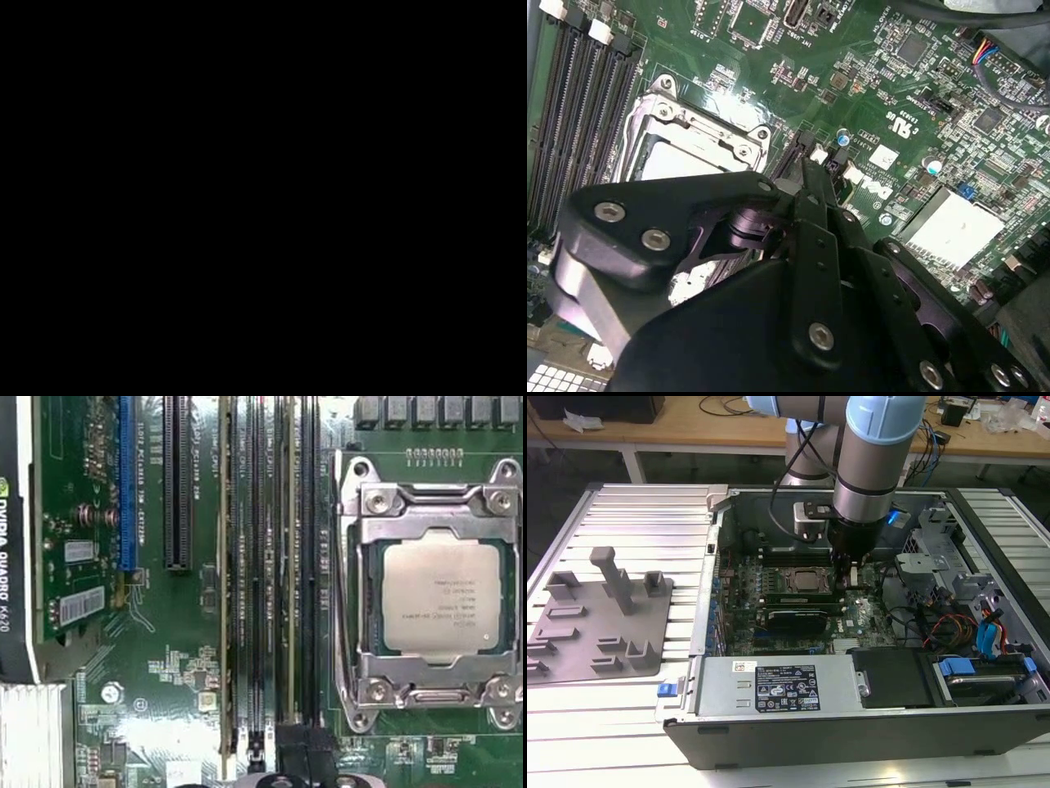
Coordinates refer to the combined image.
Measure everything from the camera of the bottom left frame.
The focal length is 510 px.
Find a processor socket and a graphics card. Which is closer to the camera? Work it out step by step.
Processor socket: pixel (439, 592), depth ≈ 18.4 cm
Graphics card: pixel (11, 523), depth ≈ 11.8 cm
Comparison: 11.8 < 18.4
Closer to the camera: graphics card
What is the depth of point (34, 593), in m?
0.120
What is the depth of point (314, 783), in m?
0.123
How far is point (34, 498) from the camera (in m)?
0.119
